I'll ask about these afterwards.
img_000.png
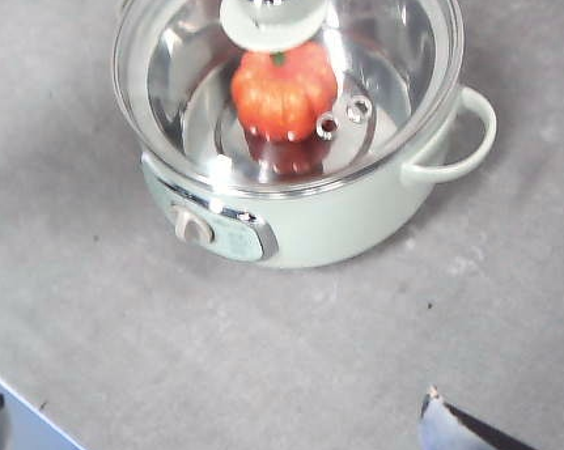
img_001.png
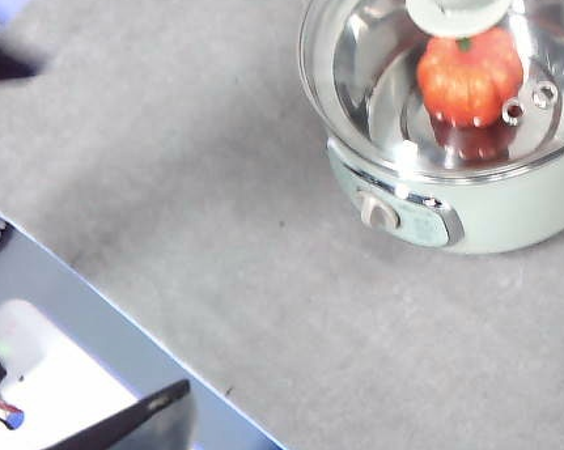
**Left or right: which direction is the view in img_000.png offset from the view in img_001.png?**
right

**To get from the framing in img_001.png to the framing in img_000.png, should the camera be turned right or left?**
right

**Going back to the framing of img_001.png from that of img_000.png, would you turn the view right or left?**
left

